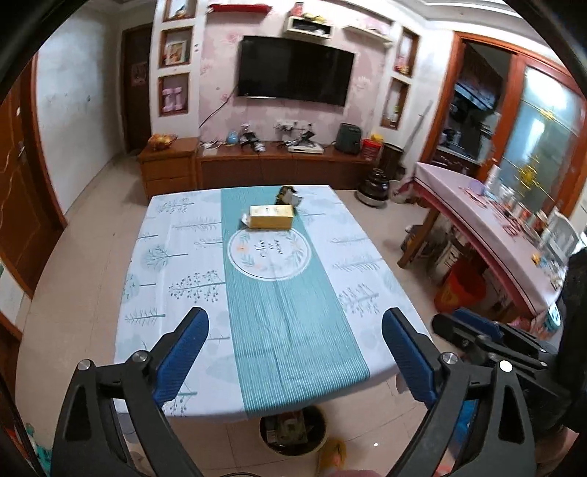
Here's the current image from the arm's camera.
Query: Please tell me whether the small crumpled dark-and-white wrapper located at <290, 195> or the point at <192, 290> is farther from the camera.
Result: the small crumpled dark-and-white wrapper located at <290, 195>
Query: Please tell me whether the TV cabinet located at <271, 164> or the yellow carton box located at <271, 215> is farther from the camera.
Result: the TV cabinet
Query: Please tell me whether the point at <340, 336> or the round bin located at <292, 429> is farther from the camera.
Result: the round bin located at <292, 429>
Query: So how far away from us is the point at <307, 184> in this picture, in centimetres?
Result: 207.9 cm
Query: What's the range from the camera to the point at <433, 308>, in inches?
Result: 49.9 in
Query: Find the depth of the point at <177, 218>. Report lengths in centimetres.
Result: 58.4 cm
